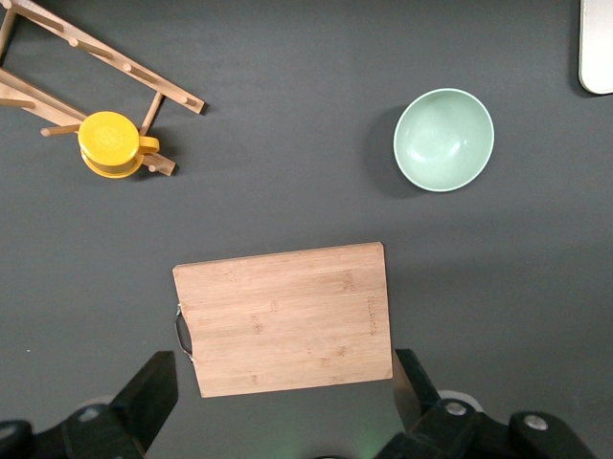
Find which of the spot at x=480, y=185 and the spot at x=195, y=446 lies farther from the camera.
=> The spot at x=195, y=446 is further.
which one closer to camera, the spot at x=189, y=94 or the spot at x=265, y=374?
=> The spot at x=189, y=94 is closer to the camera.
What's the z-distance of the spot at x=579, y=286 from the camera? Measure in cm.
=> That's 59.7 cm.
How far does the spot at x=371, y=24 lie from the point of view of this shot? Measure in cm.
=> That's 51.1 cm.
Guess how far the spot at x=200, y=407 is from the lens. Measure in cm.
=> It's roughly 65.1 cm from the lens.
